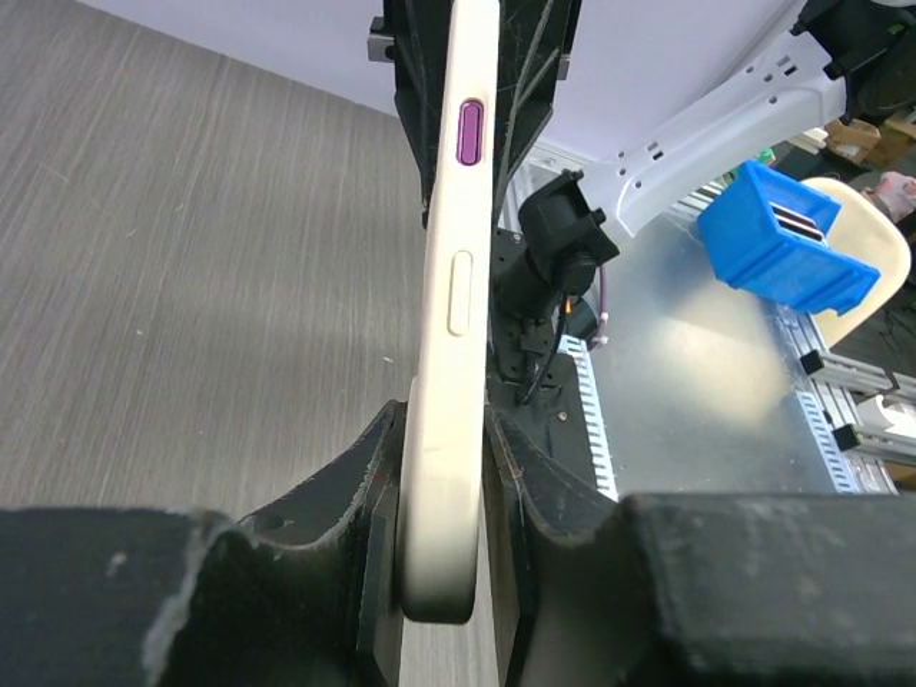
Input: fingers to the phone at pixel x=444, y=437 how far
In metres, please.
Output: ~0.057 m
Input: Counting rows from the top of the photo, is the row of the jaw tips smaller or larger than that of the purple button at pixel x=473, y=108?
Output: Larger
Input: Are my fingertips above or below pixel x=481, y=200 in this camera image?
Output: Below
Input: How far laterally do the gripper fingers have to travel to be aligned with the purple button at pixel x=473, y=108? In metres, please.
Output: Right by 0.007 m
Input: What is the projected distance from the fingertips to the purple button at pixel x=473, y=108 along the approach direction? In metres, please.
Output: ~0.036 m
